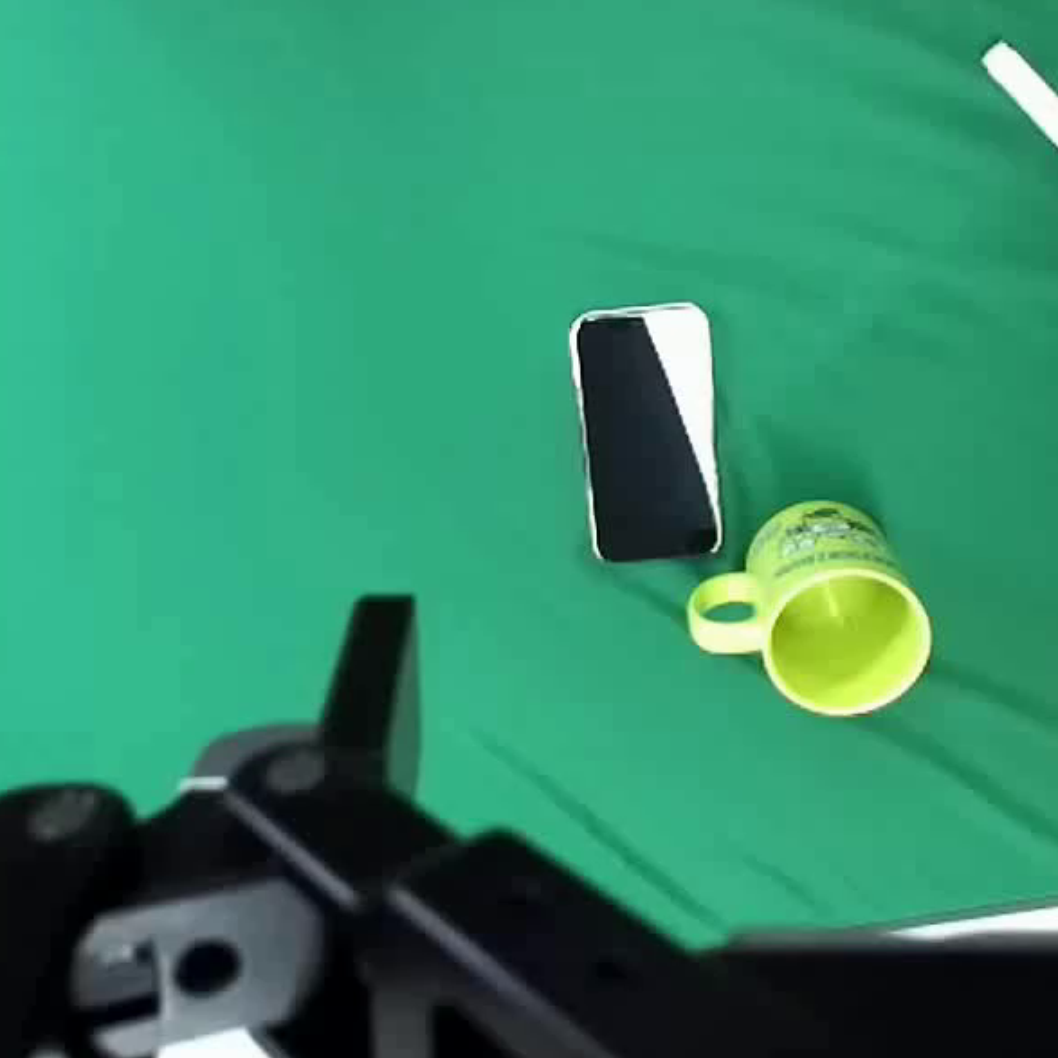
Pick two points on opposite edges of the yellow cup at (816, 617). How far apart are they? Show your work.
Physical size ~ 11.5 cm
Edge pixels: (750, 545), (893, 700)
Size in the image = sqrt((893 - 750)**2 + (700 - 545)**2) = 211 px
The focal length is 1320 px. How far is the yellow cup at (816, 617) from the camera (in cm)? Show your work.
Distance = focal length * physical size / size in the image = 1320 * 11.5 / 211 = 71.9 cm
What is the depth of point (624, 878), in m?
0.862
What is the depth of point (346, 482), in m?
0.764
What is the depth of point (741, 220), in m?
0.700
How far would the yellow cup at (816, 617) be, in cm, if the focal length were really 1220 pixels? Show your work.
Distance = focal length * physical size / size in the image = 1220 * 11.5 / 211 = 66.5 cm
